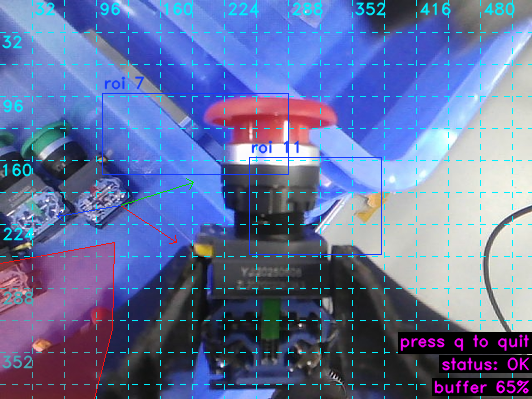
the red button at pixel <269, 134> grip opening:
1.1 cm
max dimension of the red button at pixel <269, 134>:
3.5 cm
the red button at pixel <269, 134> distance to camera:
10.1 cm
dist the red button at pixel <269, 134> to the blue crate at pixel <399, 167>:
11.2 cm
